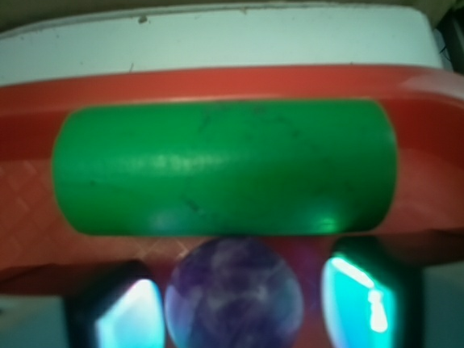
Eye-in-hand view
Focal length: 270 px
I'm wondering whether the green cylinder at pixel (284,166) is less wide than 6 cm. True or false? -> true
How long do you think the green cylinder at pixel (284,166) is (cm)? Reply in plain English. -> At full length, the green cylinder at pixel (284,166) measures close to 5.9 cm.
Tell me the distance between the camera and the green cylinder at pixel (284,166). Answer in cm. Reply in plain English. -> The green cylinder at pixel (284,166) is at a depth of 4.5 cm.
